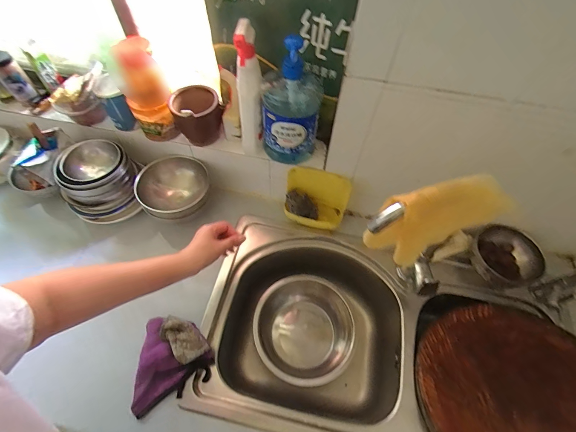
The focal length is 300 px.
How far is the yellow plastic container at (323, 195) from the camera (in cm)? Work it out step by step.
Opposite edges: (286, 186), (349, 199)
True size ≈ 15.7 cm
Size in the image = √((349 - 286)² + (199 - 186)²) = 64 px
Depth = focal length · true size / size in the image = 300 · 15.7 / 64 = 73.6 cm
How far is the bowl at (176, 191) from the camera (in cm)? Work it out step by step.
Opposite edges: (133, 187), (210, 187)
True size ≈ 18.6 cm
Size in the image = 210 - 133 = 77 px
Depth = focal length · true size / size in the image = 300 · 18.6 / 77 = 72.5 cm
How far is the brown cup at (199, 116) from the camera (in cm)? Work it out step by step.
Opposite edges: (197, 84), (197, 146)
True size ≈ 14.0 cm
Size in the image = 146 - 84 = 62 px
Depth = focal length · true size / size in the image = 300 · 14.0 / 62 = 67.7 cm
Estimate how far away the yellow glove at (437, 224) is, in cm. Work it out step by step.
Opposite edges: (369, 248), (495, 179)
True size ≈ 21.6 cm
Size in the image = √((495 - 369)² + (248 - 179)²) = 144 px
Depth = focal length · true size / size in the image = 300 · 21.6 / 144 = 45.0 cm
